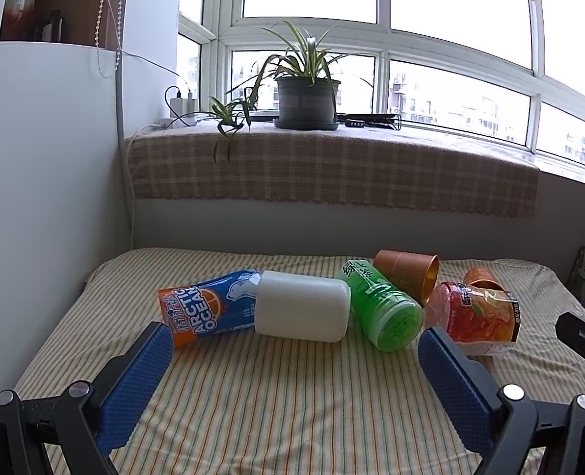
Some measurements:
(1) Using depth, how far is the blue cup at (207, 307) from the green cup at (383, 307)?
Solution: ~7.1 inches
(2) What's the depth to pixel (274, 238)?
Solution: ~23.8 inches
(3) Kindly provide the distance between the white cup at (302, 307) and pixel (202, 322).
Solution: ~4.1 inches
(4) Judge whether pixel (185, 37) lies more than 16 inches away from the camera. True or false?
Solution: true
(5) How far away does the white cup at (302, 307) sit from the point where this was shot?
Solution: ~11.8 inches
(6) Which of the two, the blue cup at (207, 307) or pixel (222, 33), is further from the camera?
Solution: pixel (222, 33)
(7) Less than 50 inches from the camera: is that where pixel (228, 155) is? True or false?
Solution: true
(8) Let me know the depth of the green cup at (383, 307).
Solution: ~11.6 inches
